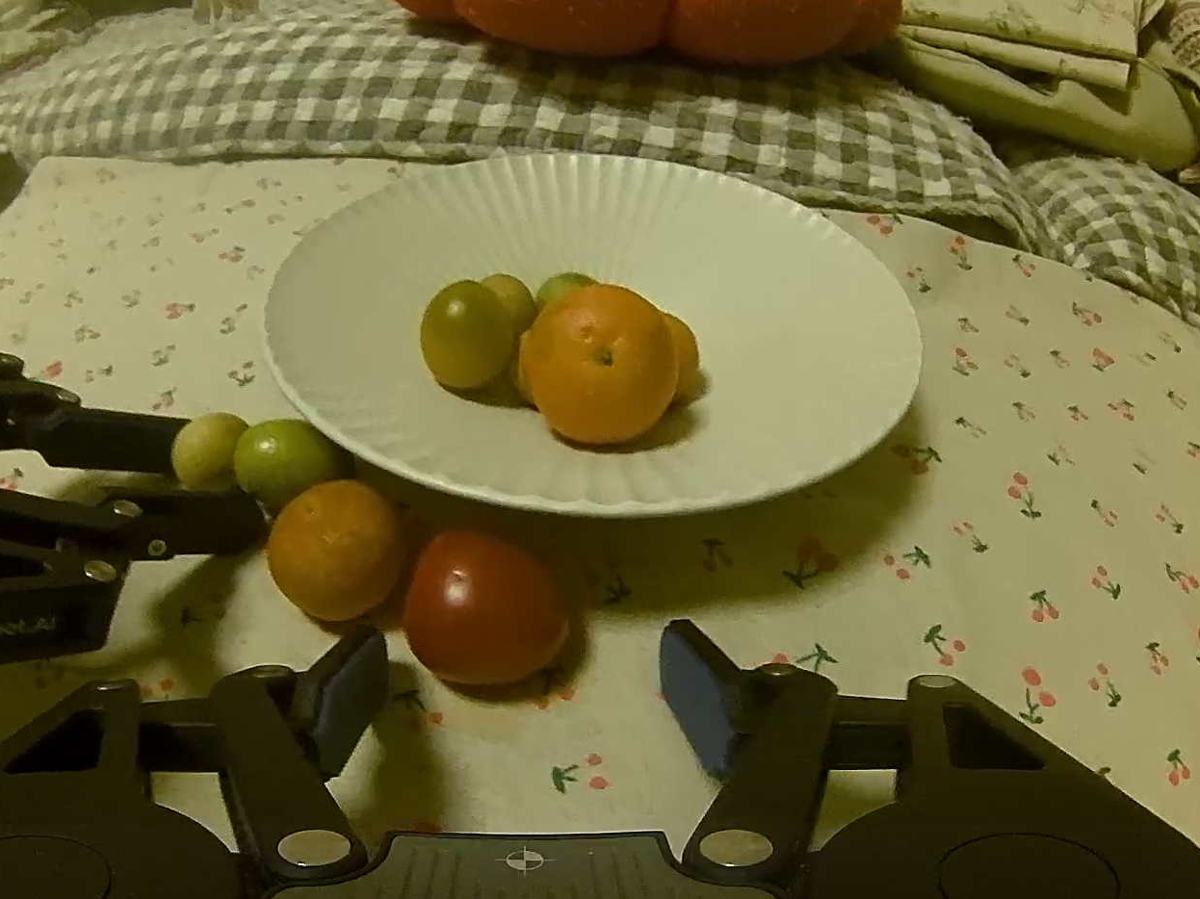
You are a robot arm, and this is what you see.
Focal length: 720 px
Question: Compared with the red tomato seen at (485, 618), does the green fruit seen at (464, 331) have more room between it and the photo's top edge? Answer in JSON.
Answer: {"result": "no"}

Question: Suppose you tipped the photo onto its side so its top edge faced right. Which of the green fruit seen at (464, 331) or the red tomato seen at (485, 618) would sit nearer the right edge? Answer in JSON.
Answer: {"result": "the green fruit"}

